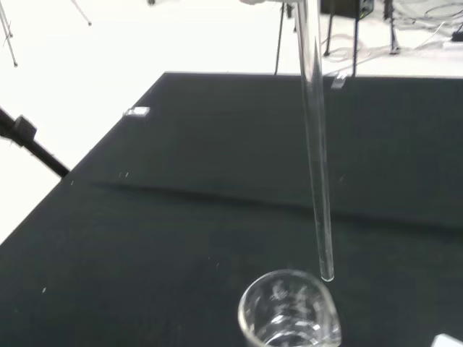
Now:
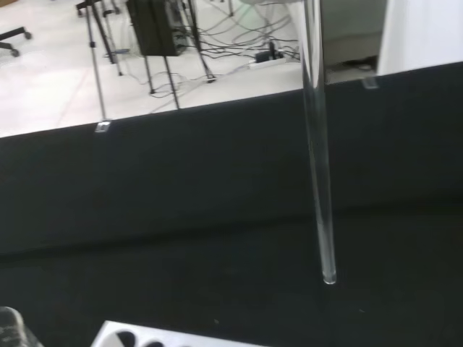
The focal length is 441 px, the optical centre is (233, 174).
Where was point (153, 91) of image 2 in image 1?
[327, 53]
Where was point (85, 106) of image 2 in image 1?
[256, 57]
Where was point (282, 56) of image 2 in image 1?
out of view
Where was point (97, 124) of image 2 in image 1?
[332, 78]
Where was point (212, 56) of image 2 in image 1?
[400, 26]
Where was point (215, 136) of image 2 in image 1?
out of view
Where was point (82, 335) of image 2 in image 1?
[344, 317]
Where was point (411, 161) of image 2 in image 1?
out of view
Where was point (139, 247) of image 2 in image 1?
[403, 232]
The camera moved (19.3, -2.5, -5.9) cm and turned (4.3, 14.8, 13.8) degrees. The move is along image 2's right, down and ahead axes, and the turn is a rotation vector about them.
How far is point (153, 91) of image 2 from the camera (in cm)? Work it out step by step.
In image 1: (327, 53)
Lens distortion: small
With the camera's turn undone = (327, 53) rotated by (-4.3, -14.8, -13.8) degrees = (186, 84)
Parallax in x = 186 - 153 = 33 px
Pixels from centre = 186 - 233 = -47 px
Depth = (focal length × move right - pixels from centre × move ahead) / parallax = (441 × 19.3 - (-47) × (-5.9)) / 33 = (8511.3 - 277.3) / 33 = 8234 / 33 = 249.5 cm
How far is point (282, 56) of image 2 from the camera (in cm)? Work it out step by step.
In image 1: out of view, so can't triangulate
Depth ≈ 259.4 cm
